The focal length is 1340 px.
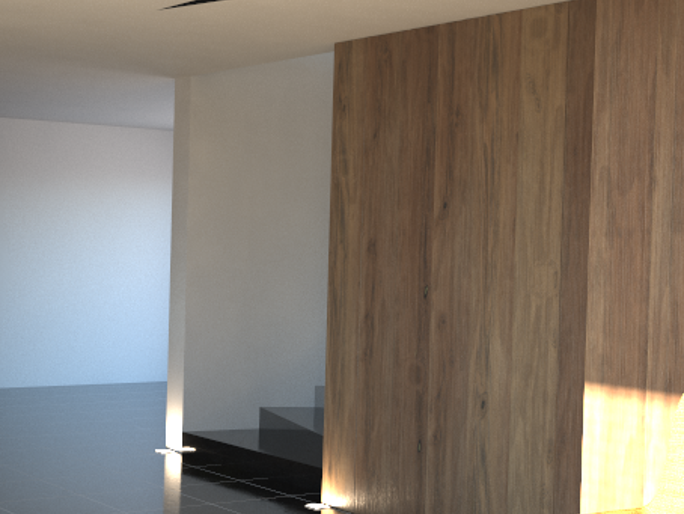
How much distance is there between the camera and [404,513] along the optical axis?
7.24 meters

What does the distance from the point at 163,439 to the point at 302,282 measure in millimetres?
1628

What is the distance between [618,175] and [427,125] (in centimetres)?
220

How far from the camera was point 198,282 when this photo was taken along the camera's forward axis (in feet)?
31.3

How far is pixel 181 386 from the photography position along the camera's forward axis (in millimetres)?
9519

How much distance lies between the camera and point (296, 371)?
9.86 metres

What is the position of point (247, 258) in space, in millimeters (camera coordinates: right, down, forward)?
(-689, 11, 9726)

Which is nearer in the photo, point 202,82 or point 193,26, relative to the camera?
point 193,26

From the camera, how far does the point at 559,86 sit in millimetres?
6397

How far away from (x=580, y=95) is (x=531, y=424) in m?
1.58

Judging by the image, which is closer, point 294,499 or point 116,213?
point 294,499

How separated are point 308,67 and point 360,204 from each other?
100 inches

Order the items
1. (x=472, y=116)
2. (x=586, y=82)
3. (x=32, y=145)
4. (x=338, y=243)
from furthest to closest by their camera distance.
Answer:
(x=32, y=145) → (x=338, y=243) → (x=472, y=116) → (x=586, y=82)

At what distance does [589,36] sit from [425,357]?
6.24ft

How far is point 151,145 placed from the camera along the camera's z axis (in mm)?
14103

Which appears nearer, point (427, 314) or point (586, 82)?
point (586, 82)

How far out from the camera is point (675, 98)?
485 cm

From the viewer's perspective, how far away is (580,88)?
6.30 metres

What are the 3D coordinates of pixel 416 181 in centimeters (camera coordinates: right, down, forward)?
(40, -40, 720)

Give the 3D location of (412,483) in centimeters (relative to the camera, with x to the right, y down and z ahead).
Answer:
(37, 121, 719)

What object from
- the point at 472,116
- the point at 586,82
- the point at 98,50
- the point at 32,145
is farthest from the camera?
the point at 32,145

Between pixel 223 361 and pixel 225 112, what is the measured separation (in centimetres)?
180

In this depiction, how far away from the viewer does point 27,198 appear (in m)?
13.2
